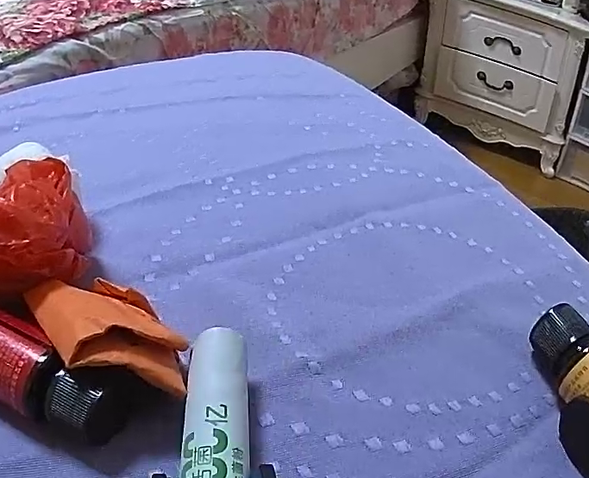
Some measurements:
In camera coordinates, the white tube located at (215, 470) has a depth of 10.8 cm.
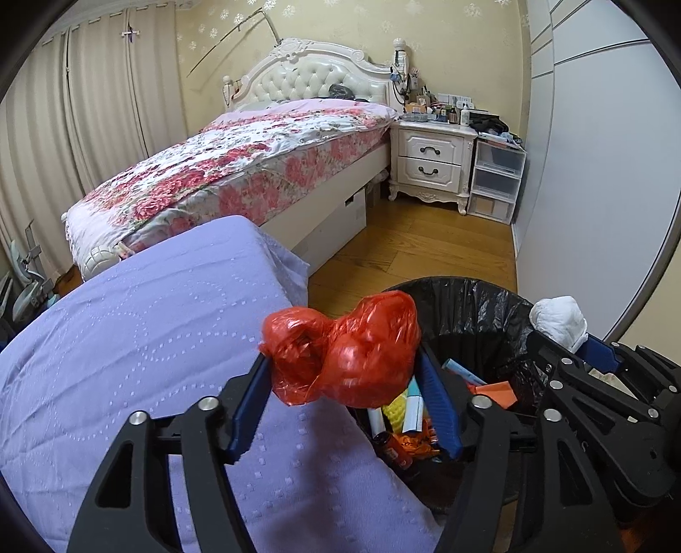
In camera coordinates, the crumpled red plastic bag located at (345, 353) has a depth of 9.4 cm.
